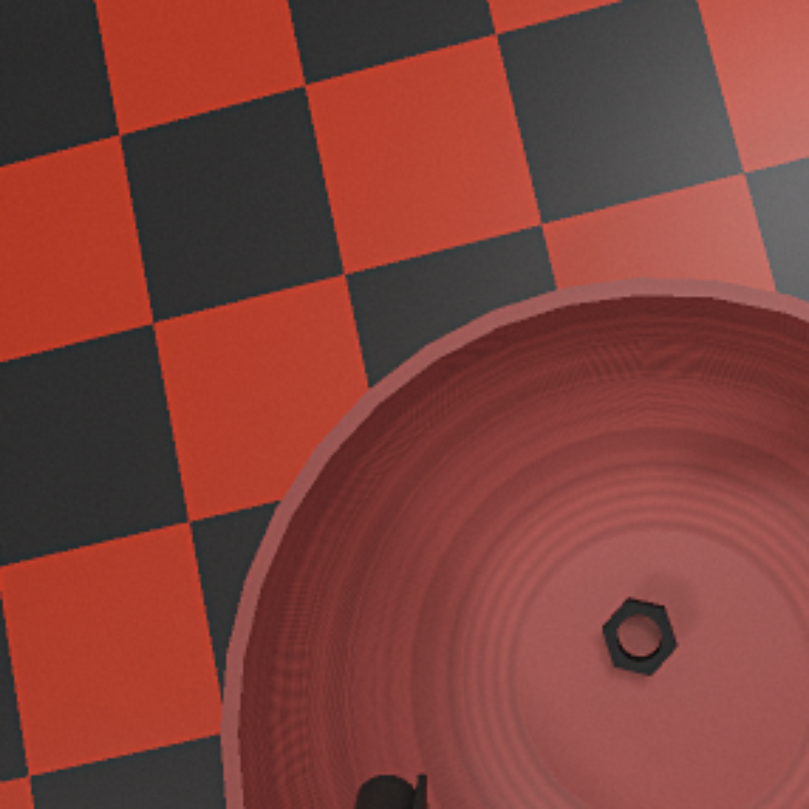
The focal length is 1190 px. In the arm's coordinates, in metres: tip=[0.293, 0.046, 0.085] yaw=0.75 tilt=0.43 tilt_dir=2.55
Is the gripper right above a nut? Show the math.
Nut: at (623, 654)
Going straight down, the gripper lands at: (658, 714)
Error right in the picture ≈ -0.007 m
Error up in the picture ≈ 0.012 m
Picture right, in the arm's axes = (cos(yaw), sin(yaw)) = (cos(0.75), sin(0.75)) = (0.732, 0.682)
Picture up, in the arm's axes = (-sin(yaw), cos(yaw)) = (-0.682, 0.732)
Move = error right × picture right + error up × picture up = -0.007 × (0.732, 0.682) + 0.012 × (-0.682, 0.732) = (-0.013, 0.004) m
Goal = tip + move = (0.293, 0.046) + (-0.013, 0.004) = (0.280, 0.050) m
Length of the move = √((-0.013)² + 0.004²) = 0.014 m
Lined up (within 0.02 m)? 0.014 < 0.02, so yes
